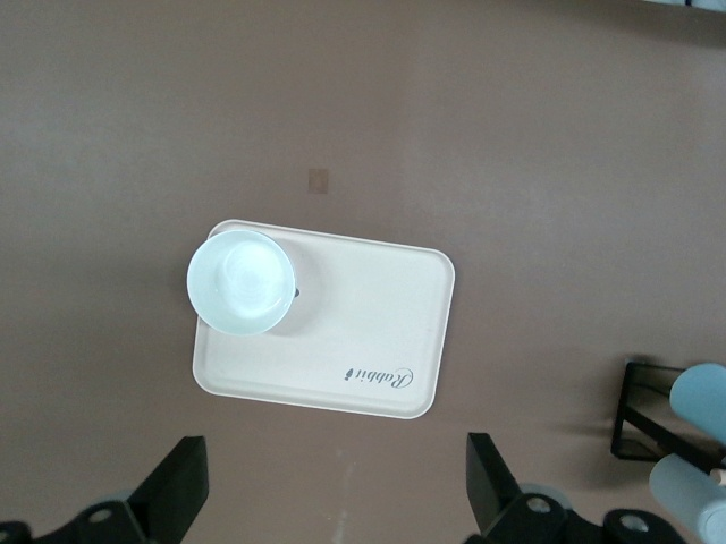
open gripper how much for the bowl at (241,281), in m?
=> 0.118 meters.
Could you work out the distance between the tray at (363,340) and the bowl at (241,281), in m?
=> 0.168 meters.
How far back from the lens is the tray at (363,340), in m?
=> 0.561 meters.
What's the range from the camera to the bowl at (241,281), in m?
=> 0.527 meters.
